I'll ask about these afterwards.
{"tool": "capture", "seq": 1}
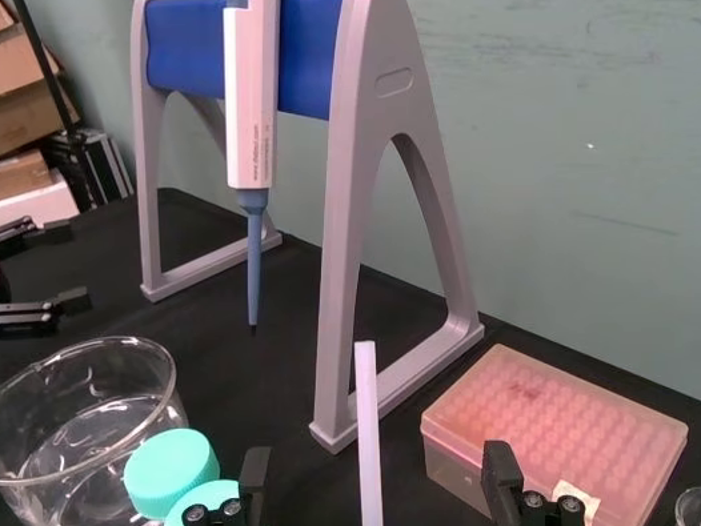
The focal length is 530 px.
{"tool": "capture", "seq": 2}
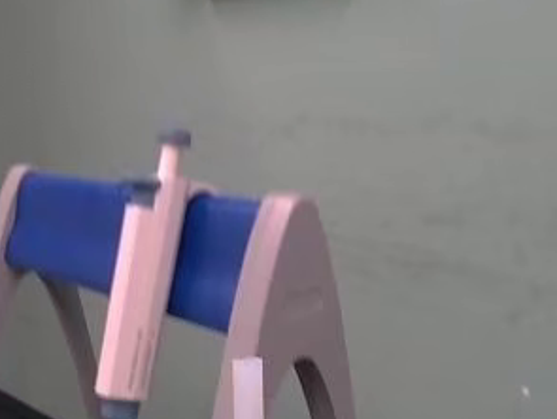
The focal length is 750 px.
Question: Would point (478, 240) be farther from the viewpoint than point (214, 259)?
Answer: Yes.

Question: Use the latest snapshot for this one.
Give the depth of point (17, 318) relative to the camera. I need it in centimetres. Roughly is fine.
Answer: 132

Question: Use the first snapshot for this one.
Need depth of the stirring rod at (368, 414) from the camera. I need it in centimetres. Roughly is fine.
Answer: 17

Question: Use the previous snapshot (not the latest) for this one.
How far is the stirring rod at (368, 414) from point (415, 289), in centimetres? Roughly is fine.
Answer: 34

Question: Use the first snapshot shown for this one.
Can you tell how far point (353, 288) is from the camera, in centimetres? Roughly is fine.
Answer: 31

